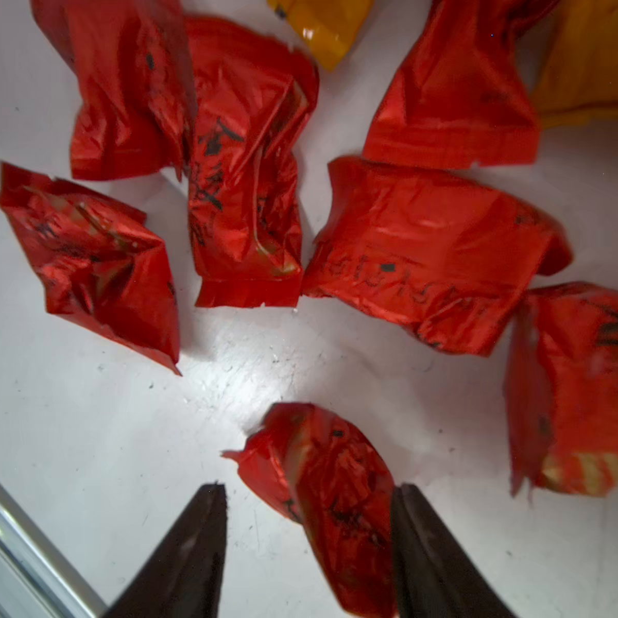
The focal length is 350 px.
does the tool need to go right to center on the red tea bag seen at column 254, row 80 No.
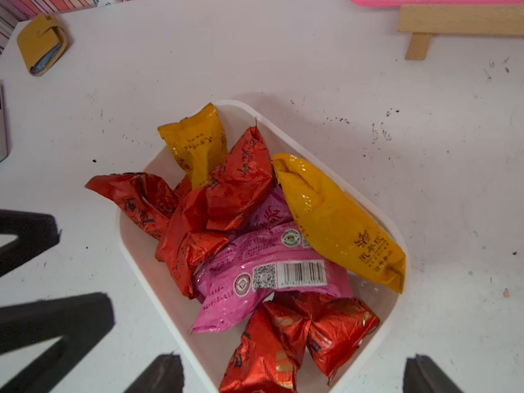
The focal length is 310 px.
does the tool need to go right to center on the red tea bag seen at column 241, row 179 No.
